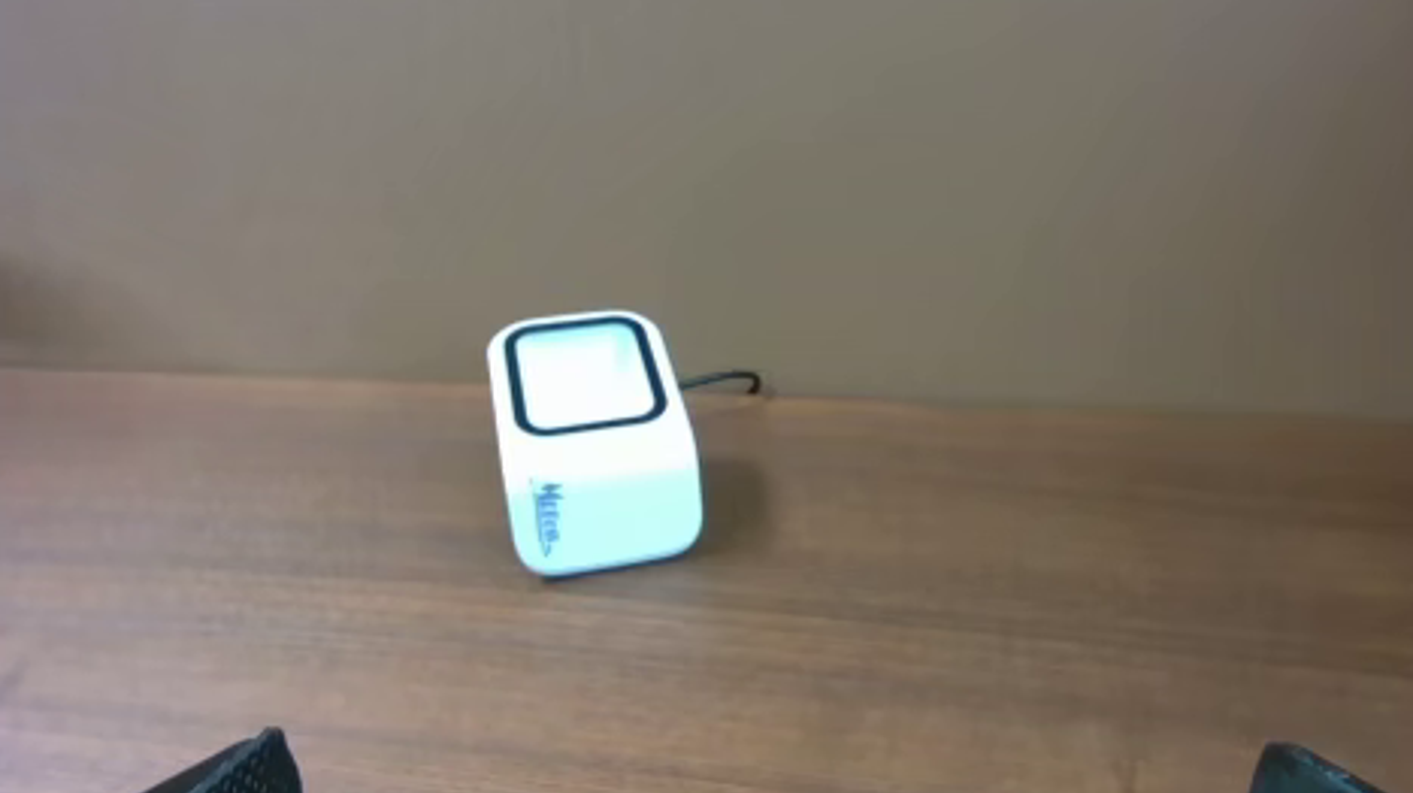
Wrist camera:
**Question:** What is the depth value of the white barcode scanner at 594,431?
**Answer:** Somewhere near 46cm.

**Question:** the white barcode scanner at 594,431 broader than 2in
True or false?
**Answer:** true

